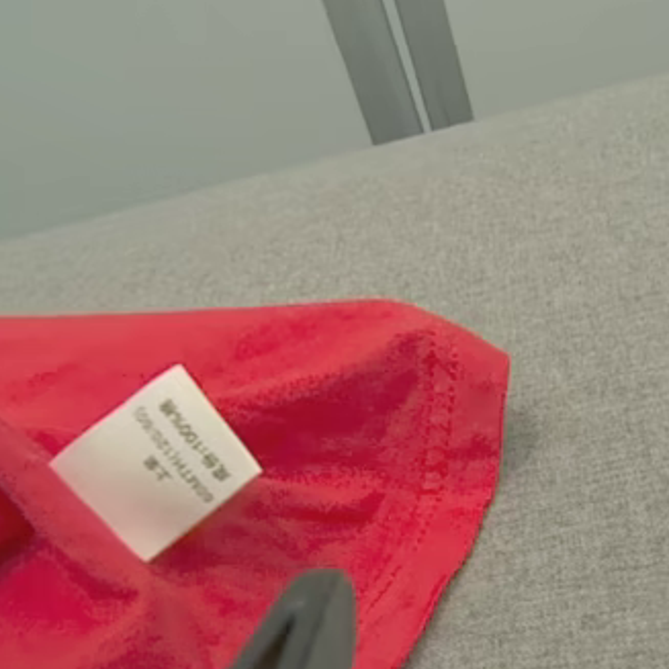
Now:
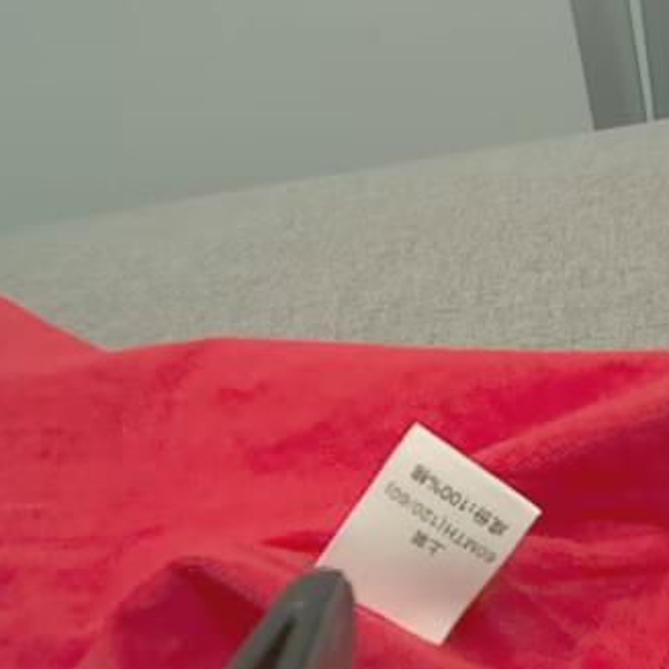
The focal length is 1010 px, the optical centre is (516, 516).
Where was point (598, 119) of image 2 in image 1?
[381, 146]
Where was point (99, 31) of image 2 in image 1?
out of view
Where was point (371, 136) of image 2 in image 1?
[162, 180]
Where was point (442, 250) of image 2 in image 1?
[183, 276]
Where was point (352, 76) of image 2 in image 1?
[136, 125]
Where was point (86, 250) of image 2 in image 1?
out of view
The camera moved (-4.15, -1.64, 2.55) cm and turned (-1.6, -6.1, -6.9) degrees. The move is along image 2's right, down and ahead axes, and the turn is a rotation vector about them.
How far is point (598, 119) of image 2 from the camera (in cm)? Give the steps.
Match in image 1: (381, 146)
Lens distortion: small
With the camera's turn undone = (381, 146) rotated by (1.6, 6.1, 6.9) degrees = (535, 109)
Parallax in x = 535 - 598 = -63 px
Pixels from centre = 535 - 516 = 19 px
Depth = (focal length × move right - pixels from centre × move ahead) / parallax = (1010 × (-4.15) - 19 × 2.55) / (-63) = (-4191.5 - 48.45) / (-63) = -4239.95 / (-63) = 67.3 cm
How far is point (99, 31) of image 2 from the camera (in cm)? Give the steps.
Match in image 1: out of view, so can't triangulate
Estimated depth ≈ 67.0 cm
